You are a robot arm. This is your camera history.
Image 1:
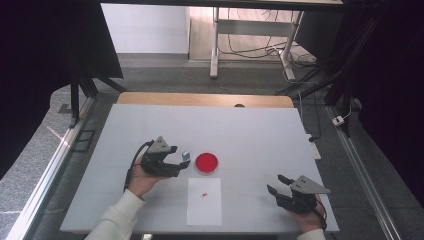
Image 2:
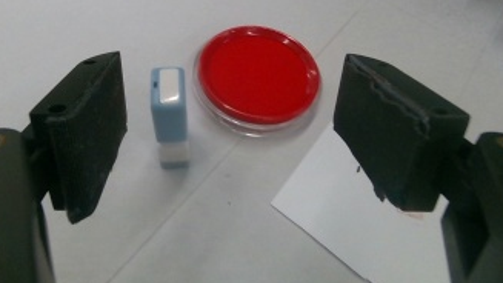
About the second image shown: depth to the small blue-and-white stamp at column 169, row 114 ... 15 centimeters
